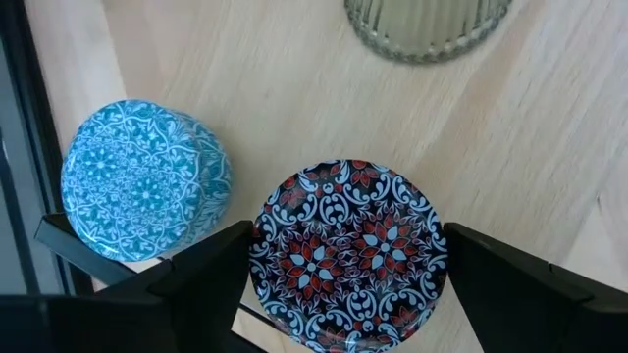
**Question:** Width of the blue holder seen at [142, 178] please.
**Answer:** 0.067 metres

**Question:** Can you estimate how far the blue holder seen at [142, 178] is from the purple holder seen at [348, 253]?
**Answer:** 0.082 metres

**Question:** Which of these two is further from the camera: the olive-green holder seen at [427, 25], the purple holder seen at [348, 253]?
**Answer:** the olive-green holder

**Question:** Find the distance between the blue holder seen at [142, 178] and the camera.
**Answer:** 0.119 metres

